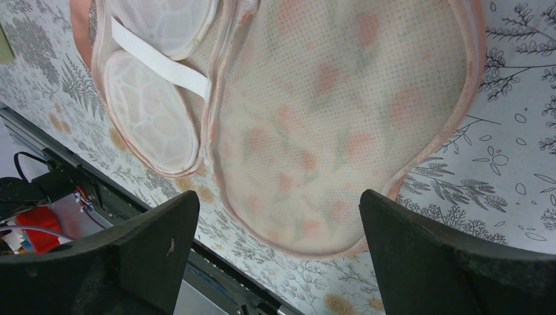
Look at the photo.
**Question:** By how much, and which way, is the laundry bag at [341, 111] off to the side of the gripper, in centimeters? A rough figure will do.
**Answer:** 5 cm right

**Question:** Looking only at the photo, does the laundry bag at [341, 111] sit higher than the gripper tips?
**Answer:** yes

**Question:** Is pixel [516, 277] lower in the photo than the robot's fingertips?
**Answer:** yes

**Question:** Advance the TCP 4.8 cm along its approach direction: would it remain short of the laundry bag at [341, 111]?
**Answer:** yes

